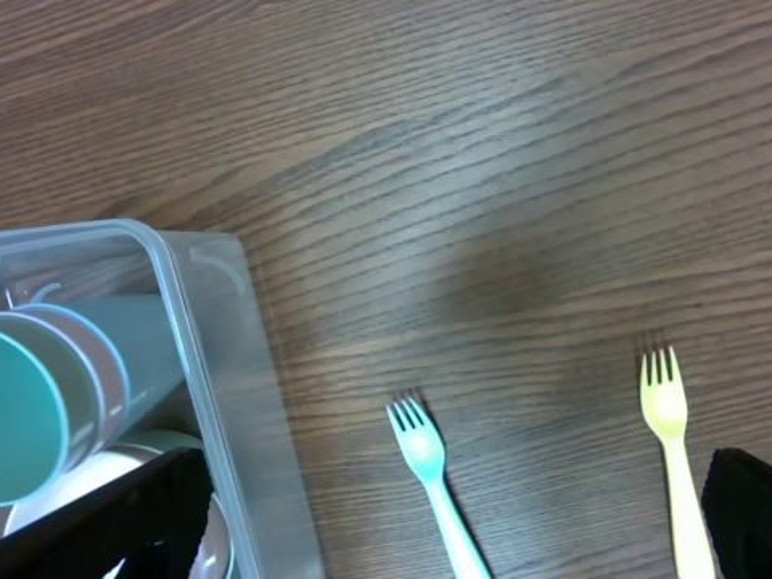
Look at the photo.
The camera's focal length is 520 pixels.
(1) In a list sorted by increasing x-coordinate, would an object exactly at the image centre come before or after the cup?
Solution: After.
(2) If the gripper's shell got scuffed by the cup, which side, right or left in the camera's view, would the scuff most likely be on?
Solution: Left.
